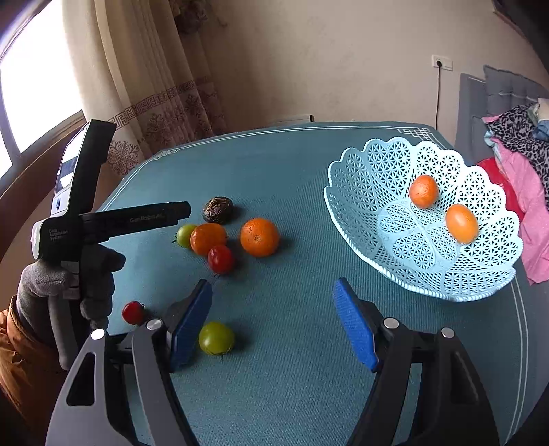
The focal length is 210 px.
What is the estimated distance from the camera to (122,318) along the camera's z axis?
189 mm

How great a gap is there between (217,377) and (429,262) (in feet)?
0.711

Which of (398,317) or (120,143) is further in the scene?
(120,143)

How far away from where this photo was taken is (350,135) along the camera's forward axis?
373mm

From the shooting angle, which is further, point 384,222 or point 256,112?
point 256,112

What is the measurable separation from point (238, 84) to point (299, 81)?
1.288ft

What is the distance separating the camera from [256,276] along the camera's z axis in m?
0.202

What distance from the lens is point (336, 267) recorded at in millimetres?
190

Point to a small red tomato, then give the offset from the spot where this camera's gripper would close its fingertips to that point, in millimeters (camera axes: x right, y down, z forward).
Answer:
[132,313], offset (-148, 55, 45)

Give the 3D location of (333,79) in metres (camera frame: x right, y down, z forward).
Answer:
(0.374, -0.904, 1.026)

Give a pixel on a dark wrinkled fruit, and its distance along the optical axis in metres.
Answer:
(218, 209), 0.254 metres

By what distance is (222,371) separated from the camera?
14.3cm

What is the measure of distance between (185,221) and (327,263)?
20.2 cm

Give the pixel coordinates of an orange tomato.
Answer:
[461, 223]

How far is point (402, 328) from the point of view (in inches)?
2.57

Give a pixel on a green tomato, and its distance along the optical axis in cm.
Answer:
[216,339], 14.2 cm

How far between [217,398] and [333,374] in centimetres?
9.6

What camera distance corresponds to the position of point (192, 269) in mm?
223

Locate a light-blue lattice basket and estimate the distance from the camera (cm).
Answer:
(360, 178), 22.2 cm

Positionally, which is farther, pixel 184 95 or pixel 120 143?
pixel 184 95

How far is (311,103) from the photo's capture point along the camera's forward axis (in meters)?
1.172

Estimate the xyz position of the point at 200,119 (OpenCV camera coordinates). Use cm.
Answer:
(-38.2, -56.7, 96.8)
